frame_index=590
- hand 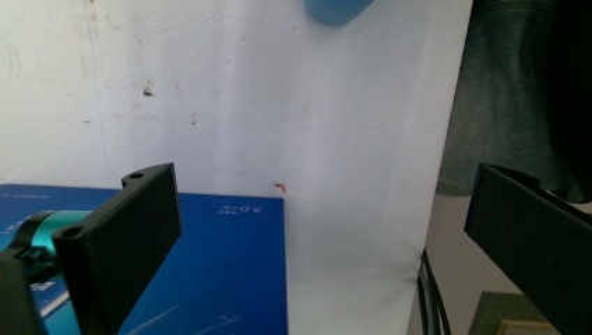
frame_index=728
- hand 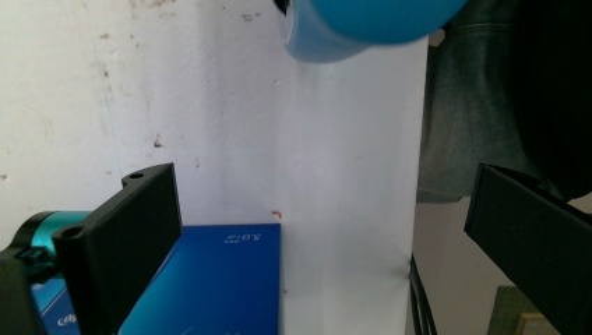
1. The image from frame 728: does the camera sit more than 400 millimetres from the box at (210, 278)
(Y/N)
N.
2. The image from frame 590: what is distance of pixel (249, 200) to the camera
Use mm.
About 263 millimetres.
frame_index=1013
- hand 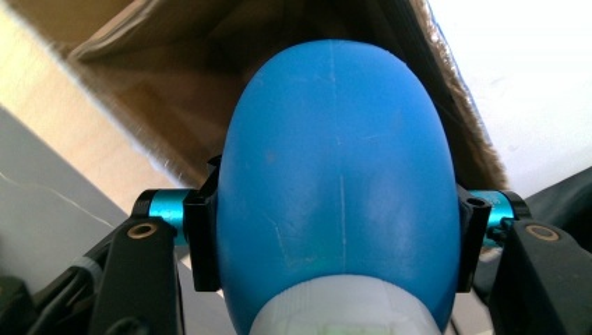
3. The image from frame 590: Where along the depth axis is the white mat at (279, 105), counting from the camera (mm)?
About 252 millimetres.
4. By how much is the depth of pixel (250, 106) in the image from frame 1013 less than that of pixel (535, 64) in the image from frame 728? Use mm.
245 millimetres.
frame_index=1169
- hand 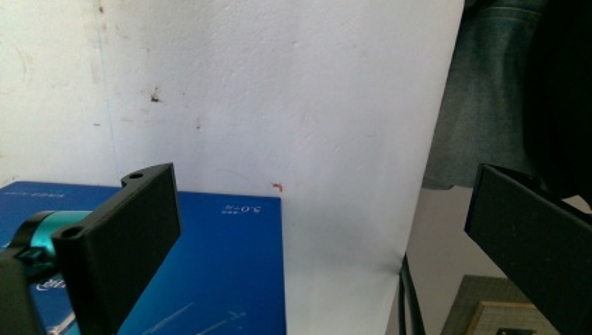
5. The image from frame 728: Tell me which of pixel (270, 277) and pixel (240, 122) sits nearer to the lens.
Pixel (270, 277).
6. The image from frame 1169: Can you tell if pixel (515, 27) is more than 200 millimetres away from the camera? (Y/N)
Y.
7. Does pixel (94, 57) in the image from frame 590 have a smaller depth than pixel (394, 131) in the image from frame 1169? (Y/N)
Y.
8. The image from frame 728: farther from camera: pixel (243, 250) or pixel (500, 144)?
Pixel (500, 144).
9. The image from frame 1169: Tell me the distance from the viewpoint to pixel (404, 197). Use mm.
About 310 millimetres.
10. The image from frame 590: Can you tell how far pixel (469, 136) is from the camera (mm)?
About 356 millimetres.
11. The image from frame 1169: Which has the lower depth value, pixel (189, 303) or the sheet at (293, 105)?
Pixel (189, 303).
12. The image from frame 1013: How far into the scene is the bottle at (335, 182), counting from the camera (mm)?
About 70 millimetres.
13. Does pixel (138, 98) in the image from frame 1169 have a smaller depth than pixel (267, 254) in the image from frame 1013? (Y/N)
N.
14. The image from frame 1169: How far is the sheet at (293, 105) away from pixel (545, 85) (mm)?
About 284 millimetres.
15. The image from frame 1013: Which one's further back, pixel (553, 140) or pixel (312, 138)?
Pixel (553, 140).
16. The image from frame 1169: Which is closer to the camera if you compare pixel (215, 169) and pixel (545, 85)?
Pixel (215, 169).
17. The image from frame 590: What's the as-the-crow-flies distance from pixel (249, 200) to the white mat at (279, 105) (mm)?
About 85 millimetres.
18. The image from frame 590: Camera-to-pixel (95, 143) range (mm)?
About 253 millimetres.
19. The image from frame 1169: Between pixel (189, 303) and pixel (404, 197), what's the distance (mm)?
About 227 millimetres.
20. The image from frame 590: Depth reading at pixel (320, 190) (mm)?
About 275 millimetres.
